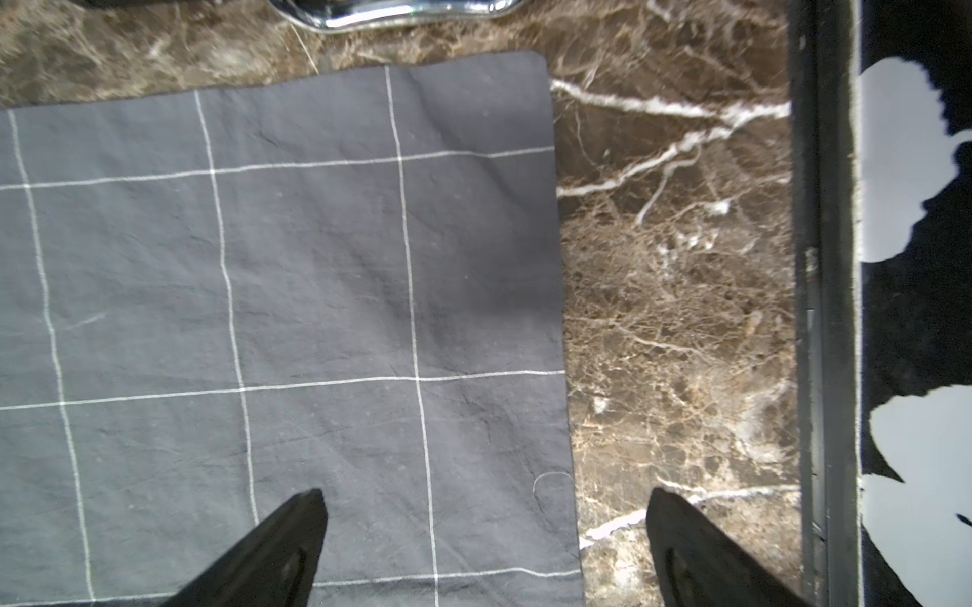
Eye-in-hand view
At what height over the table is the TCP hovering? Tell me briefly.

The drop is 0.078 metres.

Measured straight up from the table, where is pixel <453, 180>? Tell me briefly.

It's 0.000 metres up.

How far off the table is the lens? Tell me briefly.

It's 0.170 metres up.

